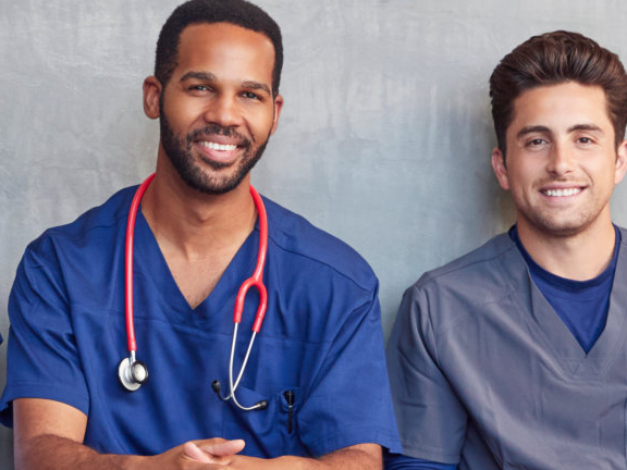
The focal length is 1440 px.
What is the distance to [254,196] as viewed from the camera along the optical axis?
97.2 inches

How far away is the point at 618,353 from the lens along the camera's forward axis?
2.59 m

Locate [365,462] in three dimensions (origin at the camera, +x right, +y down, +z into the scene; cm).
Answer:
(8, 35, 225)

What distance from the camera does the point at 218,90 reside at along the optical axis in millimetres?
2341

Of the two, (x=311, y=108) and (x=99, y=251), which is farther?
(x=311, y=108)

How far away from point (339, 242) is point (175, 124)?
363mm

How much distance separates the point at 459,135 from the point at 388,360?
1.71ft

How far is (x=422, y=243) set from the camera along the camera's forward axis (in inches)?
117

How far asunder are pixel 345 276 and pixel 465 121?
69 cm

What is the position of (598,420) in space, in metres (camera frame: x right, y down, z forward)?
(0.47, 0.31, 2.56)

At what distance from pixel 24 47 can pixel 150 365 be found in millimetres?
816

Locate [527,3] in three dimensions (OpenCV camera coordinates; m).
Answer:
(0.42, -0.46, 3.00)

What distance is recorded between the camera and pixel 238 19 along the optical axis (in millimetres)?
2406

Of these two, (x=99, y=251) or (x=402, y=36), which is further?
(x=402, y=36)

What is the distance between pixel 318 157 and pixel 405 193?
0.62 ft

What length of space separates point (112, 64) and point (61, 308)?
70 centimetres

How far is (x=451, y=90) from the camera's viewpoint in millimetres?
2982

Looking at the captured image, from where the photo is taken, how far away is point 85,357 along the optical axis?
2320 millimetres

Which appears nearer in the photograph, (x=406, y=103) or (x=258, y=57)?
(x=258, y=57)

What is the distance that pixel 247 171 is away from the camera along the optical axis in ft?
7.72

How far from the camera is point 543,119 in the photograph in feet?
8.64
